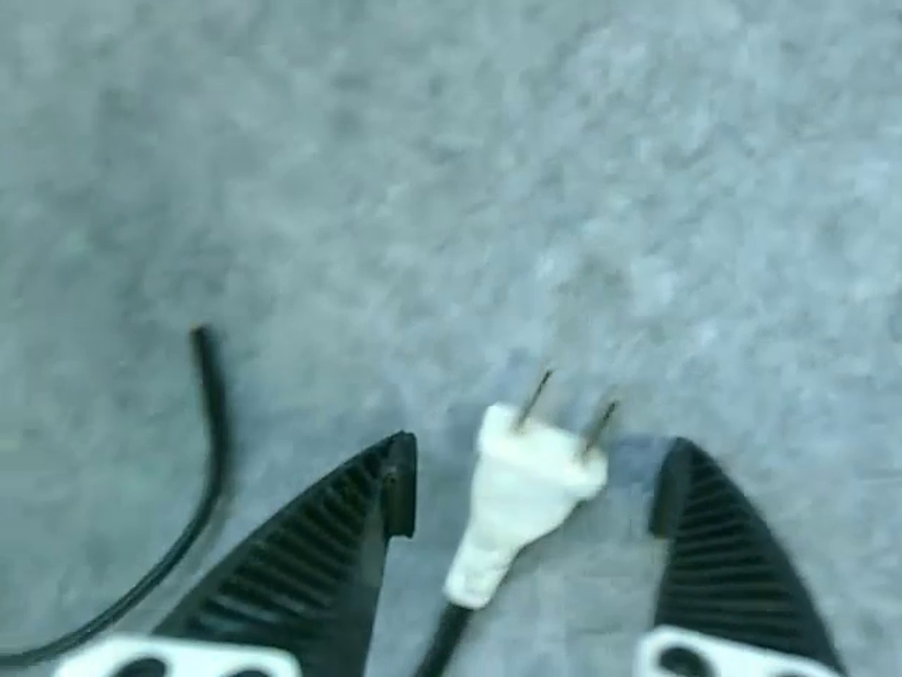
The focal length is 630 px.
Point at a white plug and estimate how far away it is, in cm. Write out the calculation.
Location: (524, 491)
Edge pixels: (471, 481), (577, 504)
Span in pixels = sqrt((577 - 471)^2 + (504 - 481)^2) = 108 px
Actual span: about 2.0 cm
Distance = focal length * actual span / span in pixels = 630 * 2.0 / 108 = 11.7 cm
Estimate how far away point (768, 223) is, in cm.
10.8
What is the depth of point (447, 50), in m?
0.112
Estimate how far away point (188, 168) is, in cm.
12.5
